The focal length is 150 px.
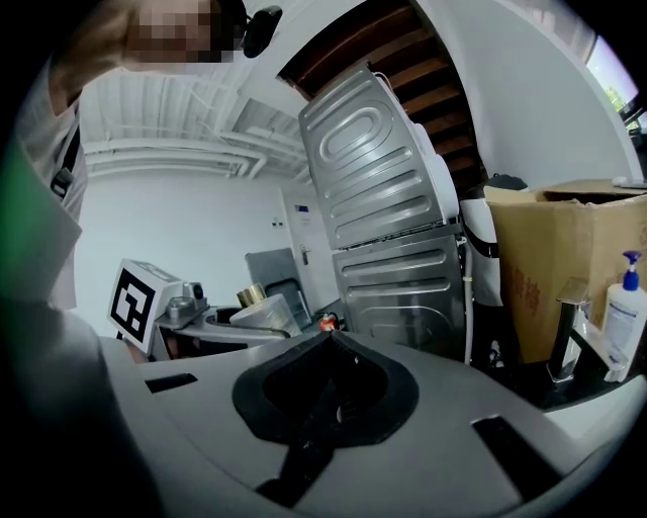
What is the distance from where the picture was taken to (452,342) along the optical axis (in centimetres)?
40.4

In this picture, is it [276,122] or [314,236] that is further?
[314,236]

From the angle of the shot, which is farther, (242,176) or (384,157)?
(242,176)

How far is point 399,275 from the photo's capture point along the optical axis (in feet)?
1.663

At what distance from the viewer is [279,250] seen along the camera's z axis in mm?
1857

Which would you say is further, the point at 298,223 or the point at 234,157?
the point at 298,223

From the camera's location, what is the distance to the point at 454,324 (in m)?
0.401

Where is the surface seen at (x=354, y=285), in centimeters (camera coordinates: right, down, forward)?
(10.7, 12.5, 63.7)

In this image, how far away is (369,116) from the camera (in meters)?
0.457

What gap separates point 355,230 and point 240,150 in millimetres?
1710

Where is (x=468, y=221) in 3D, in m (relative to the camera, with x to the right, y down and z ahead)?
(1.008, -0.256, 0.860)

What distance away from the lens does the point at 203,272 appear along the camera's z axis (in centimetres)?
131.2

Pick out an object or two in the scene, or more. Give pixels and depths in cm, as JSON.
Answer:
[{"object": "bottle", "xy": [259, 312], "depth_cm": 12.9}]

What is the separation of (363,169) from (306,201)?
224.8cm

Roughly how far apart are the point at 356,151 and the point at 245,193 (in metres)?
1.821

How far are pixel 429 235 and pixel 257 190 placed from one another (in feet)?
7.203

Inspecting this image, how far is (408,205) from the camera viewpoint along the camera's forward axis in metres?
0.451

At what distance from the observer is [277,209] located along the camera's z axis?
2145 millimetres
